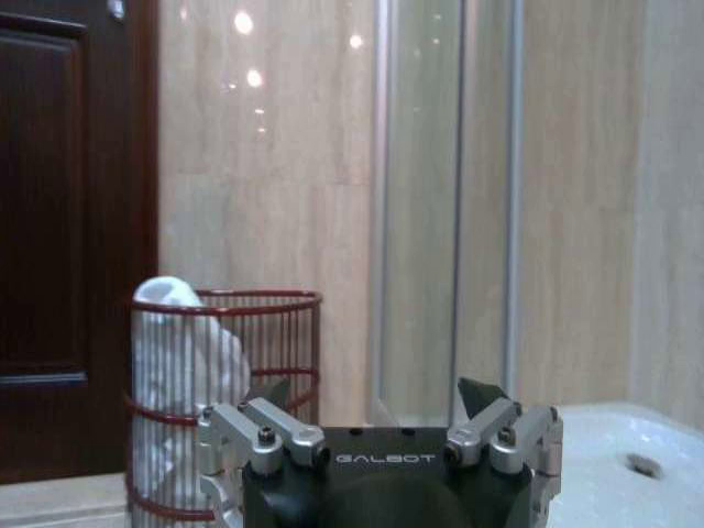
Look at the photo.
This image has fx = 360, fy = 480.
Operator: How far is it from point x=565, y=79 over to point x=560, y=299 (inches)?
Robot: Somewhere around 19.0 inches.
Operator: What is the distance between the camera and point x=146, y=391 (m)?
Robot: Estimated at 0.647 meters.
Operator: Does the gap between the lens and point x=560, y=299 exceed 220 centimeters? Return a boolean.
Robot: False
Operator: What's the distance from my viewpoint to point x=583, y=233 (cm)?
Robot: I'd say 106.5 centimeters.
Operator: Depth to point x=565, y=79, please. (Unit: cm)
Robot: Estimated at 103.2 centimeters.
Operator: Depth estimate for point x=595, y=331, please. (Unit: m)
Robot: Estimated at 1.089 meters.
